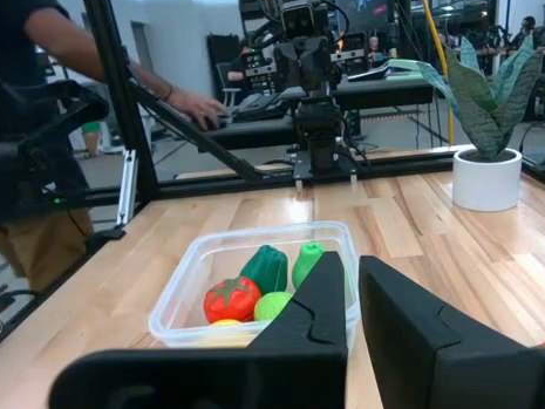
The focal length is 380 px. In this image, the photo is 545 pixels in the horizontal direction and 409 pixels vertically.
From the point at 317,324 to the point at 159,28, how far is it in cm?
549.1

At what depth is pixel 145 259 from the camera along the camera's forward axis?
558 mm

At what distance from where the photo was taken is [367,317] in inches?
3.55

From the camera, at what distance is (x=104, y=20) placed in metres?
0.680

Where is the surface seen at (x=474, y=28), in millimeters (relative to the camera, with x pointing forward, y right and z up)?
(4238, 2356, 2058)

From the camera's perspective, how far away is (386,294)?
7.8cm

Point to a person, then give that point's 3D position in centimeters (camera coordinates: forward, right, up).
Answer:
(16, 109), at (78.0, -49.1, 18.4)

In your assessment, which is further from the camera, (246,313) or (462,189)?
(462,189)

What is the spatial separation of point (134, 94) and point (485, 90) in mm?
592

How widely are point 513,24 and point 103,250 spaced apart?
517.3cm

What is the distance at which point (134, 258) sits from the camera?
56.3 cm

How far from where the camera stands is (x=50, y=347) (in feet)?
1.317

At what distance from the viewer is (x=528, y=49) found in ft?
1.514

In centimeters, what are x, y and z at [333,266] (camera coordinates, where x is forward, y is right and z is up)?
(9.6, 1.6, -1.6)

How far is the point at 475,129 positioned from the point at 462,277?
0.764 feet

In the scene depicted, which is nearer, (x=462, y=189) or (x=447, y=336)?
(x=447, y=336)

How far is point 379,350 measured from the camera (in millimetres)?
81

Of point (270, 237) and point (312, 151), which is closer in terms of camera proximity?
point (270, 237)
